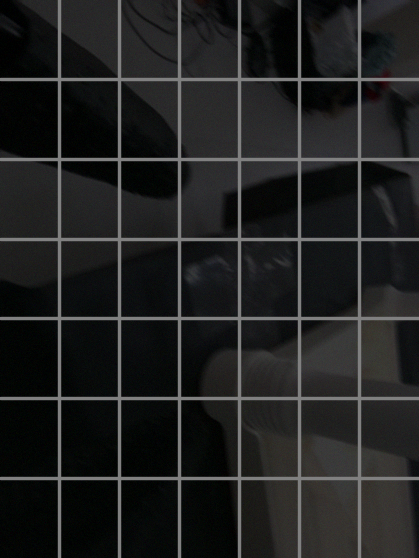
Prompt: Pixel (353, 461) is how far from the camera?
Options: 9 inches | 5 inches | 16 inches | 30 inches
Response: 16 inches

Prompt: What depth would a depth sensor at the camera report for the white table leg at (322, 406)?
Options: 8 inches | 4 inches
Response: 8 inches

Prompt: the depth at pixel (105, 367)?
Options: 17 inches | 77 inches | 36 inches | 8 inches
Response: 8 inches

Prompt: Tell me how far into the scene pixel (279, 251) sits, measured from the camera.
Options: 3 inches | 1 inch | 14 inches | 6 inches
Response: 14 inches

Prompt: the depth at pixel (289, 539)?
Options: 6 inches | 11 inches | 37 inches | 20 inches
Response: 11 inches

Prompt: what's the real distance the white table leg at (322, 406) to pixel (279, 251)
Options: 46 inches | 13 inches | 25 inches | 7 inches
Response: 7 inches

